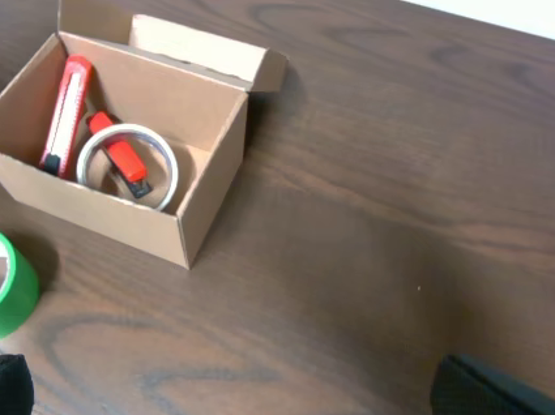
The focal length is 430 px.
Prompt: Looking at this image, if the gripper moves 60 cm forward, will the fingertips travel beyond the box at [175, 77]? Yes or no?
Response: yes

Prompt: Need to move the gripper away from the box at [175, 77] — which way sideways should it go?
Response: right

